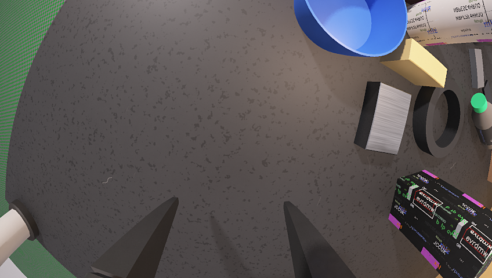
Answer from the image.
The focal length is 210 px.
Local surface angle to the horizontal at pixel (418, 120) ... 90°
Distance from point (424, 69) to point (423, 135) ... 88 mm
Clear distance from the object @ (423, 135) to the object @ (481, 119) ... 44 mm
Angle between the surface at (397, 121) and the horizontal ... 0°
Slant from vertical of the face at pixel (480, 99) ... 0°
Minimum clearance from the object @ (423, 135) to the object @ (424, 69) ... 11 mm
